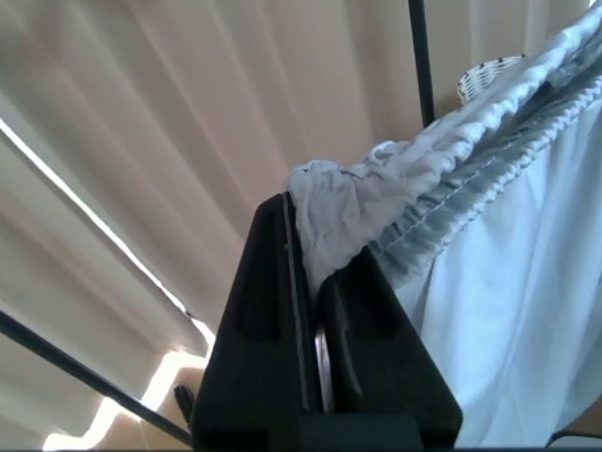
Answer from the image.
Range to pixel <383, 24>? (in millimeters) 994
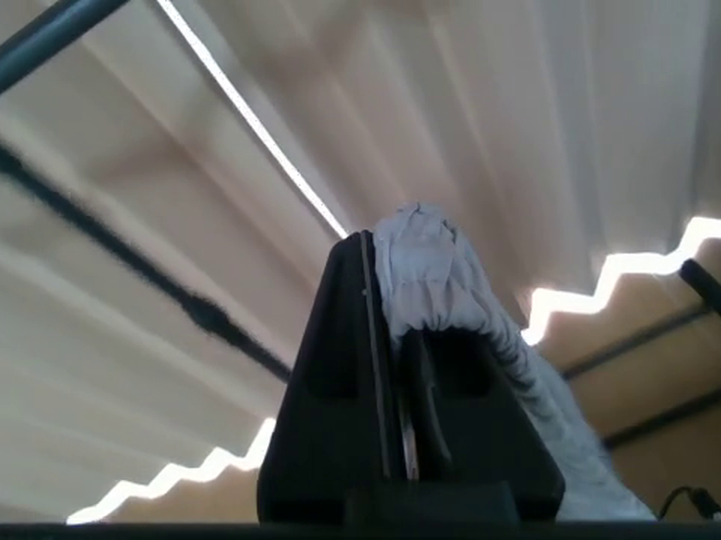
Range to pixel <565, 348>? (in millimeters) 1254
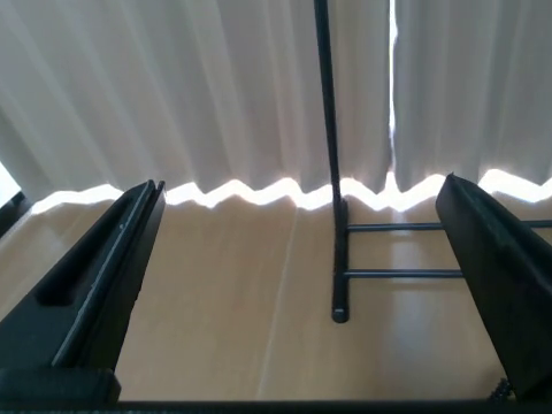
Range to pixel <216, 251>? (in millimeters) 1203
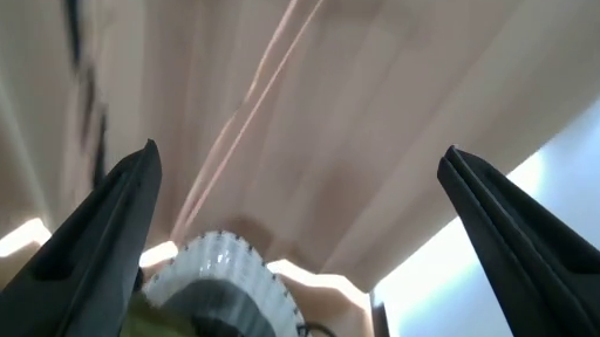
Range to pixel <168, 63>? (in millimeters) 726
